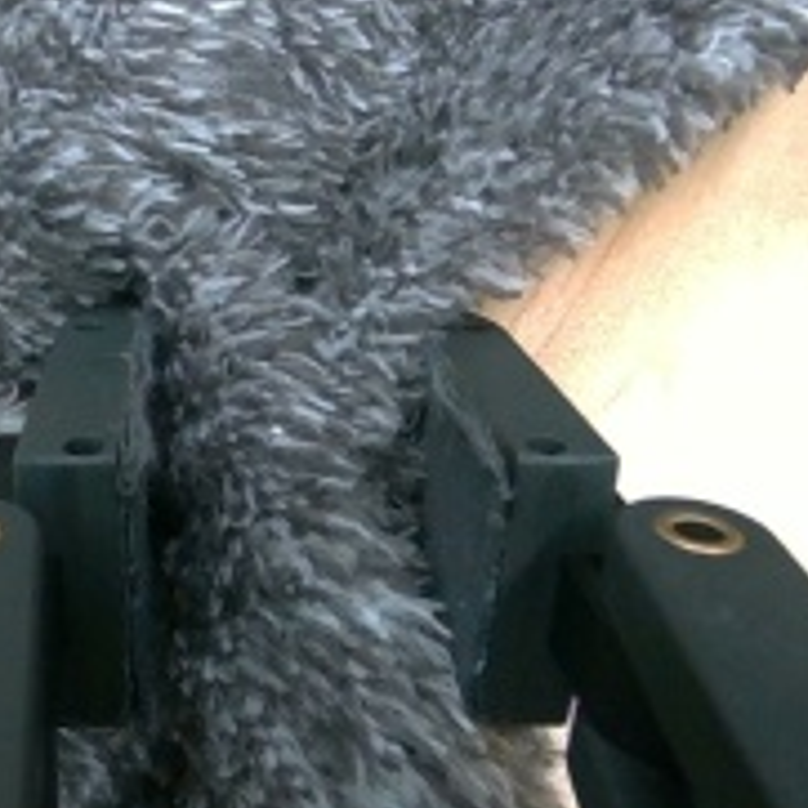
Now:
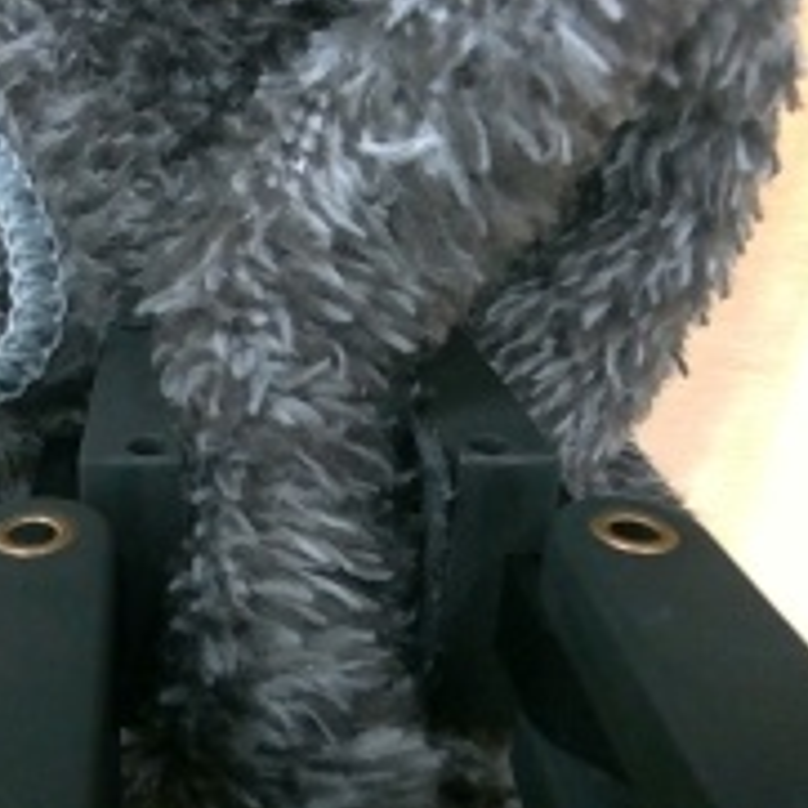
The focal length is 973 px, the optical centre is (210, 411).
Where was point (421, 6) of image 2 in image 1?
out of view
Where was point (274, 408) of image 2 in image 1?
moved
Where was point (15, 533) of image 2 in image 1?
on the gripper
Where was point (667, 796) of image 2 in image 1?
on the gripper
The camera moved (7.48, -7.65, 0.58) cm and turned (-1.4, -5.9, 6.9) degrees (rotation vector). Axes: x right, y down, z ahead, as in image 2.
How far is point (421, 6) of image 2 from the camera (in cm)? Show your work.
In image 1: out of view, so can't triangulate
Depth by eye ≈ 8.5 cm
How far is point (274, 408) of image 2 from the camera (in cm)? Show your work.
In image 1: it moved, so can't triangulate
Depth by eye ≈ 8.4 cm
